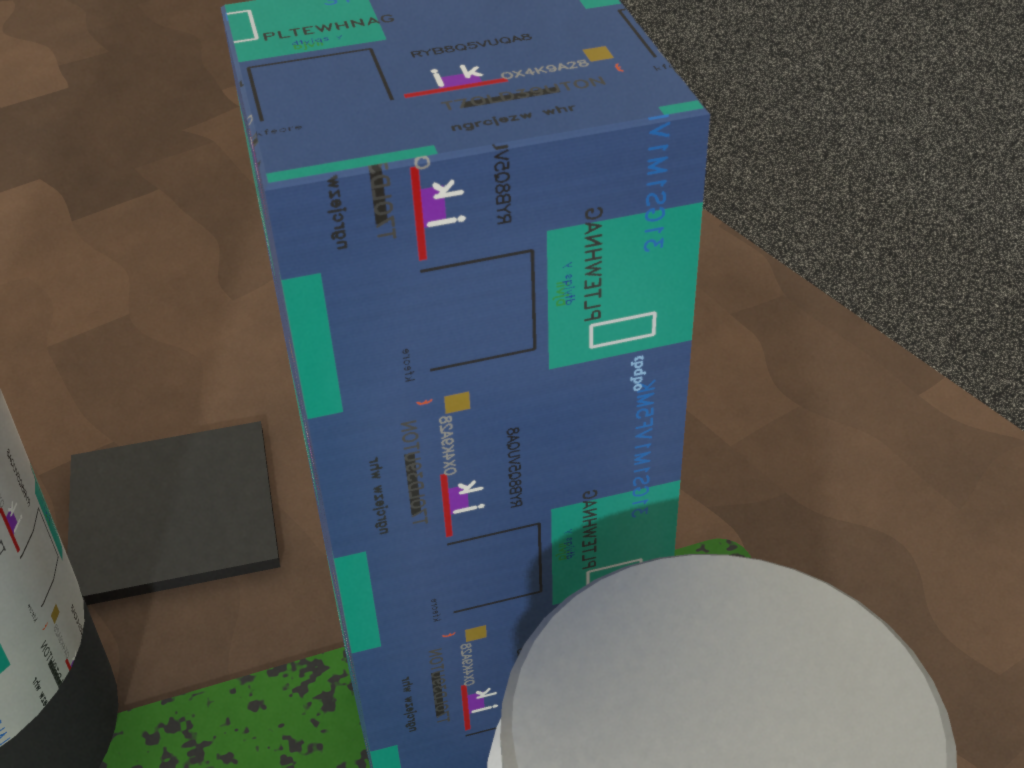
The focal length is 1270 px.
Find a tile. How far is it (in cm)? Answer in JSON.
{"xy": [171, 513], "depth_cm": 42.9}
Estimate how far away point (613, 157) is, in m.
0.206
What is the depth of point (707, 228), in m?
0.553
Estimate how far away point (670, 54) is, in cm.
229.5
